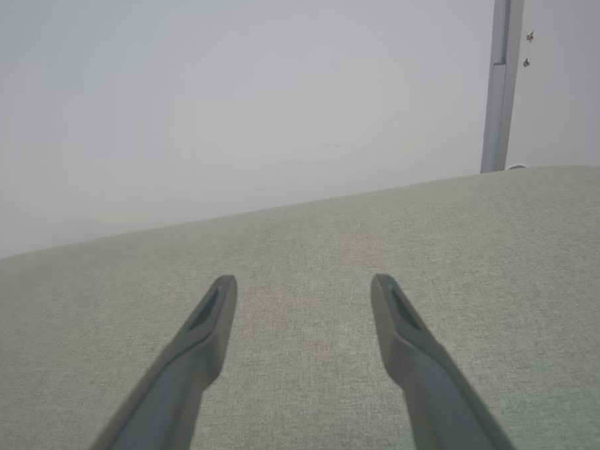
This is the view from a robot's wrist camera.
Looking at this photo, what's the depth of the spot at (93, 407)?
23.7 cm

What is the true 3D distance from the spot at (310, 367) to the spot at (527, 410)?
12.7 cm

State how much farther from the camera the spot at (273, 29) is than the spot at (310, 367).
26.5 cm

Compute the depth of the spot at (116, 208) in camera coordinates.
66.5 cm

